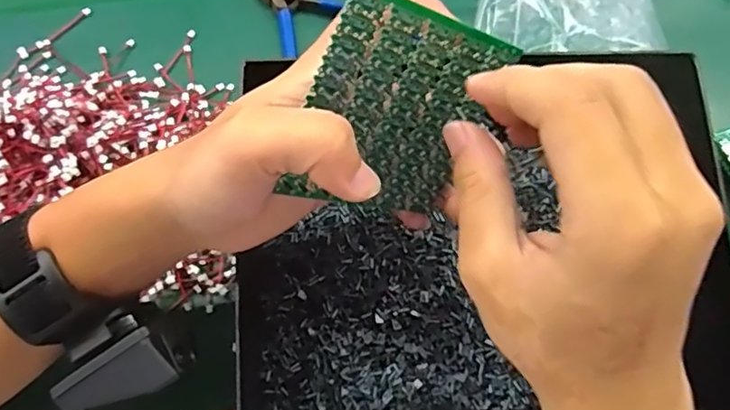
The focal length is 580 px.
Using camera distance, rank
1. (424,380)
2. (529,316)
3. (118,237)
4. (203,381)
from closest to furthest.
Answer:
1. (529,316)
2. (118,237)
3. (424,380)
4. (203,381)

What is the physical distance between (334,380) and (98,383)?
0.117 metres

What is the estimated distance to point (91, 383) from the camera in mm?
255

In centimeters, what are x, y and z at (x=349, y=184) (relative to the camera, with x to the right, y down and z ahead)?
(-0.6, -0.7, 20.0)

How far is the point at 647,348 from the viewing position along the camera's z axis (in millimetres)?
181

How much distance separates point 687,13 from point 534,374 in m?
0.363

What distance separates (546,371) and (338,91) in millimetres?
120

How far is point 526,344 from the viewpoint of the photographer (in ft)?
0.626

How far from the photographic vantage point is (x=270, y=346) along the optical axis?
1.019 feet

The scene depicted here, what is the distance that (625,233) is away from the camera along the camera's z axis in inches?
6.31

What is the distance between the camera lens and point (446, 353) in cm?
30.5

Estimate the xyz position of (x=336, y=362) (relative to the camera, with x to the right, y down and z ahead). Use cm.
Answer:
(-1.5, 8.5, 30.5)

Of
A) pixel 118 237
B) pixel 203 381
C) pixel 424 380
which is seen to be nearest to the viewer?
pixel 118 237

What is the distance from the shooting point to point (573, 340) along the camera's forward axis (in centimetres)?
18.0

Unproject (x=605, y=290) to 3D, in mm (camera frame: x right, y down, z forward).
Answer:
(68, 25, 167)

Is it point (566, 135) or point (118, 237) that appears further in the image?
point (118, 237)

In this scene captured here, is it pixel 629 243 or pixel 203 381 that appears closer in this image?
pixel 629 243

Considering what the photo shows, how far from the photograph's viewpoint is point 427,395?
0.300 m

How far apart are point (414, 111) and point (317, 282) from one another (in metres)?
0.125

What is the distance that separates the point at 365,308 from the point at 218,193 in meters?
0.133

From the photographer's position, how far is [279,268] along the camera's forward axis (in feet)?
1.059

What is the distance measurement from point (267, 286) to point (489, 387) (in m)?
0.132
